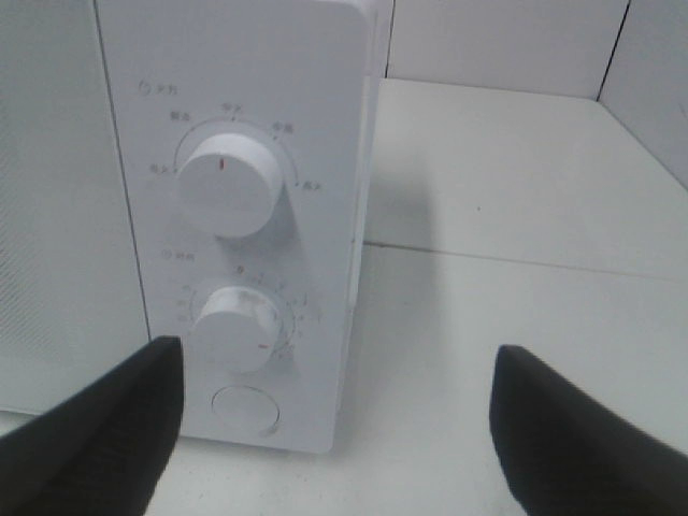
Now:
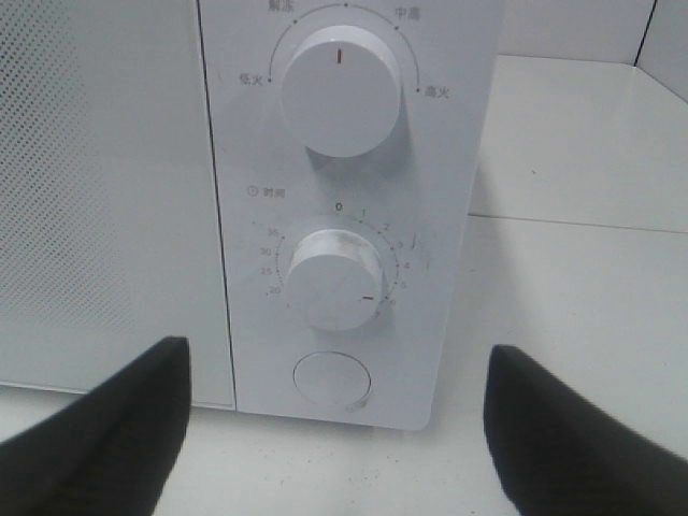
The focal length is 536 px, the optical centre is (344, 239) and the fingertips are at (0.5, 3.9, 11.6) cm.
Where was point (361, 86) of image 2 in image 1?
[241, 187]
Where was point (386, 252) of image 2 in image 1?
[283, 306]
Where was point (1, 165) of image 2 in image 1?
out of view
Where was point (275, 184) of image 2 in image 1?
[186, 250]
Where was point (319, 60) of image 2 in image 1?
[205, 167]
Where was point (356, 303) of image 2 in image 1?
[254, 350]
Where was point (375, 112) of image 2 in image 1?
[254, 206]
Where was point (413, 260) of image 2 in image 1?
[306, 314]
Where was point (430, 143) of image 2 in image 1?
[311, 224]
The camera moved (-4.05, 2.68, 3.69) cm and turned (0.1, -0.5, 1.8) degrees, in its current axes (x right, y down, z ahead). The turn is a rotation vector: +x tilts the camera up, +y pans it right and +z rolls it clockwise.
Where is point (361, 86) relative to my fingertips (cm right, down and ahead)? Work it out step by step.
In image 1: (241, 187)
Lens distortion: small
With the camera's turn undone = (241, 187) rotated by (-0.1, 0.5, -1.8) degrees = (244, 191)
Parallax in x = 244 - 361 = -117 px
Pixels from centre = 244 - 344 = -100 px
Depth = (focal length * move right - pixels from centre * move ahead) / parallax = (536 * (-4.05) - (-100) * 3.69) / (-117) = (-2170.8 - (-369)) / (-117) = -1801.8 / (-117) = 15.4 cm
Right of the camera = (x - centre x) * depth / focal length = (361 - 344) * 15.4 / 536 = 0.5 cm
Down from the camera = (y - centre y) * depth / focal length = (86 - 239) * 15.4 / 536 = -4.4 cm
Offset = (right, down, depth) - fingertips = (0.5, -4.4, 15.4) - (0.5, 3.9, 11.6) = (0.0, -8.3, 3.8) cm
Between the fingers? no
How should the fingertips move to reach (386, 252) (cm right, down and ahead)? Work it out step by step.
In image 1: (283, 306)
Lens distortion: small
With the camera's turn undone = (283, 306) rotated by (-0.1, 0.5, -1.8) degrees = (290, 309)
Parallax in x = 290 - 386 = -96 px
Pixels from centre = 290 - 344 = -54 px
Depth = (focal length * move right - pixels from centre * move ahead) / parallax = (536 * (-4.05) - (-54) * 3.69) / (-96) = (-2170.8 - (-199.26)) / (-96) = -1971.54 / (-96) = 20.5 cm
Right of the camera = (x - centre x) * depth / focal length = (386 - 344) * 20.5 / 536 = 1.6 cm
Down from the camera = (y - centre y) * depth / focal length = (252 - 239) * 20.5 / 536 = 0.5 cm
Offset = (right, down, depth) - fingertips = (1.6, 0.5, 20.5) - (0.5, 3.9, 11.6) = (1.1, -3.4, 8.9) cm
Between the fingers? no
